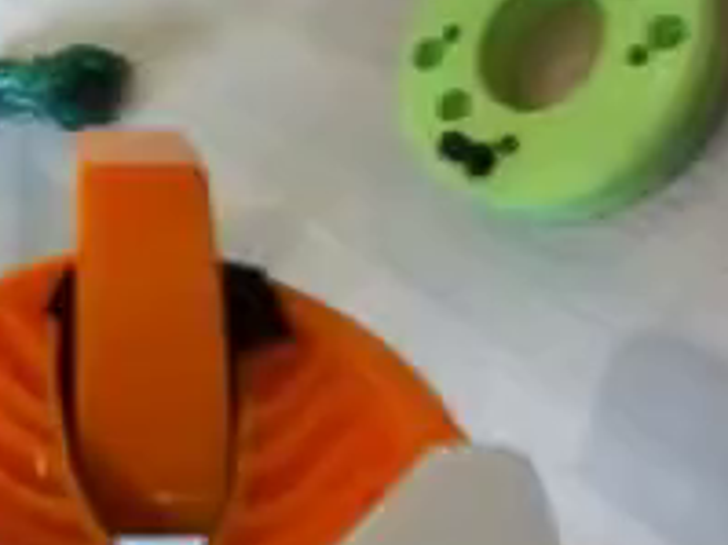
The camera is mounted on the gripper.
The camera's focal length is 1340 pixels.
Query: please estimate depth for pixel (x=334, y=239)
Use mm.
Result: The camera is 430 millimetres from pixel (x=334, y=239).
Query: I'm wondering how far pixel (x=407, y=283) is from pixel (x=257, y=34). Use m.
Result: Straight line: 0.121 metres.
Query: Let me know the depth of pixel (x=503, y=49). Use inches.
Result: 15.7 inches, roughly.
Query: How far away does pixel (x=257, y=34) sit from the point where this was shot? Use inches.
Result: Maybe 18.7 inches.
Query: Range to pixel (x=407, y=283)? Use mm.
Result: I'd say 410 millimetres.
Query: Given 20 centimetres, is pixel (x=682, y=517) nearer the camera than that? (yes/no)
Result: No.
